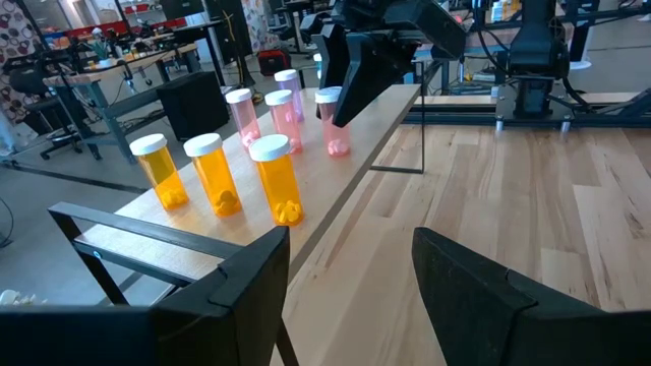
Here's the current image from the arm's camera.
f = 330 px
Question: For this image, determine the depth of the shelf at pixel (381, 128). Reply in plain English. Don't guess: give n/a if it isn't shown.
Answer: Close to 36.6 centimeters.

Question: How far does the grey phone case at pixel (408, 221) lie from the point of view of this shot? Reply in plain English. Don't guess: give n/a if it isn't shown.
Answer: n/a

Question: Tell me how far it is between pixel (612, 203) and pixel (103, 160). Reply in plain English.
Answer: I'd say 375.9 centimeters.

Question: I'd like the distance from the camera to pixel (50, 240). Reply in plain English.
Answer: 214.2 centimeters from the camera.

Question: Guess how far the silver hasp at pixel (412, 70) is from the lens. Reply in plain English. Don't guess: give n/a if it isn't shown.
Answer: n/a

